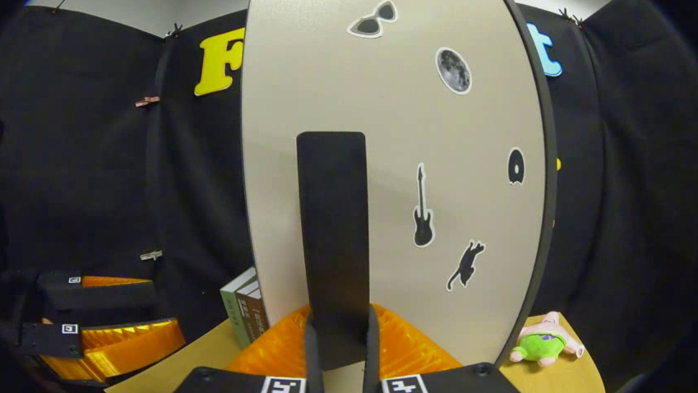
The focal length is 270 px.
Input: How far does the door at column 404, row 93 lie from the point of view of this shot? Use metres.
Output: 0.144 metres
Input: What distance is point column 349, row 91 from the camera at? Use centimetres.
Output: 13.5 centimetres
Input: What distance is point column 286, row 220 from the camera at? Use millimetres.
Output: 129 millimetres
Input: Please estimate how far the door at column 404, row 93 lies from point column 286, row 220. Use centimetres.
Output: 10.6 centimetres
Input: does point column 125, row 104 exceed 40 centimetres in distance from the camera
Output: yep
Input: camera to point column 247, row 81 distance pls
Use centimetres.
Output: 11.8 centimetres
